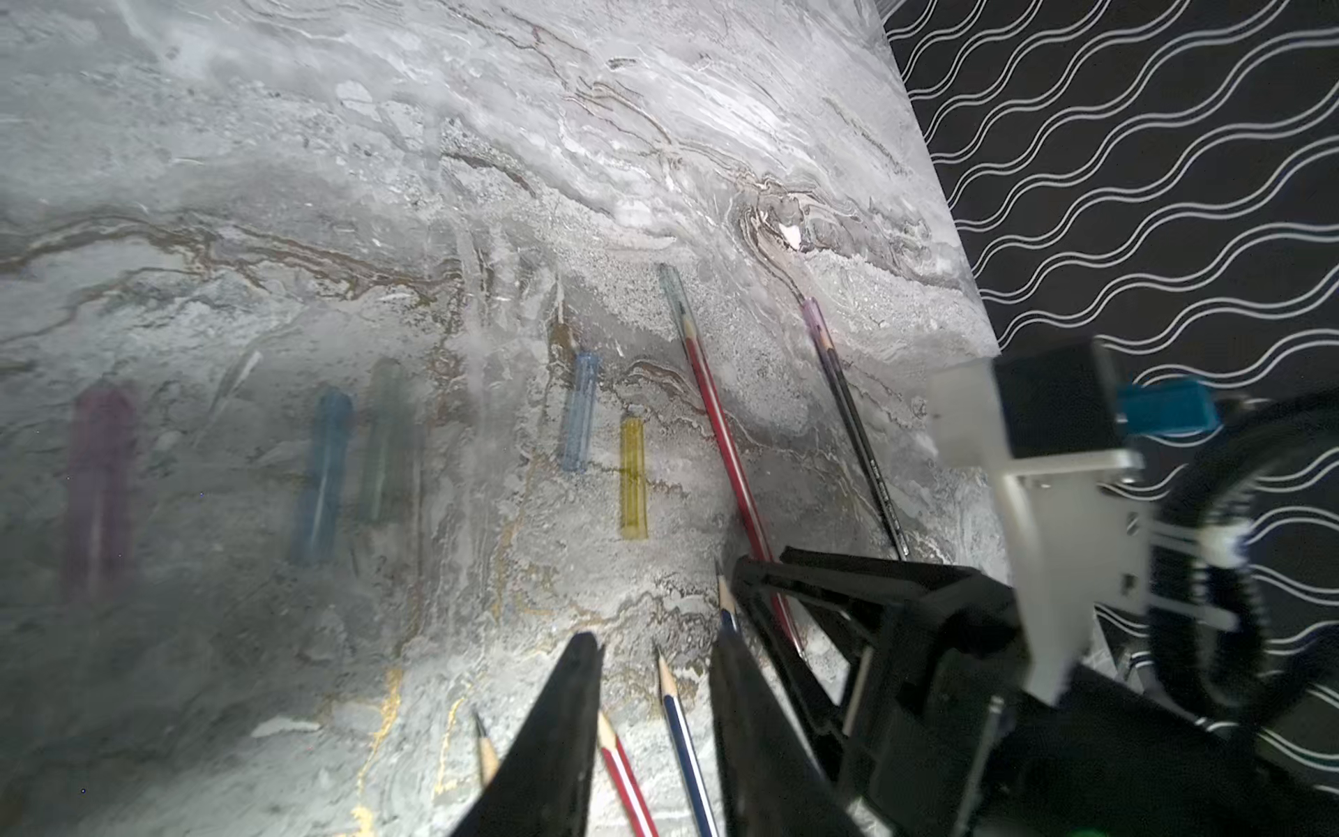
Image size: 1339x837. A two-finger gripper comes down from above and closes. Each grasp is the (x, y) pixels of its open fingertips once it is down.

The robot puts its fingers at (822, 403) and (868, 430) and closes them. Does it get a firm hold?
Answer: No

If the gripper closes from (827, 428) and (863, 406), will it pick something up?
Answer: Yes

